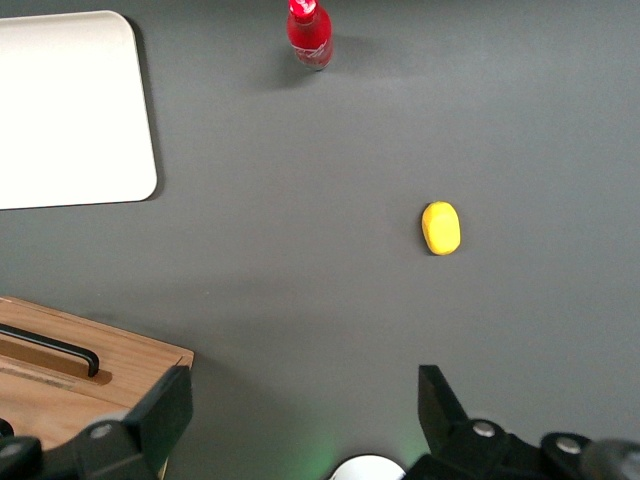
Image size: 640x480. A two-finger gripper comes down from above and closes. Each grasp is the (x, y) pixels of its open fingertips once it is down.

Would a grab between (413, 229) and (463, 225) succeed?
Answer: Yes

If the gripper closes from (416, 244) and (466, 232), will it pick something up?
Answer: Yes

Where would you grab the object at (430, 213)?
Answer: [[416, 232], [462, 221]]

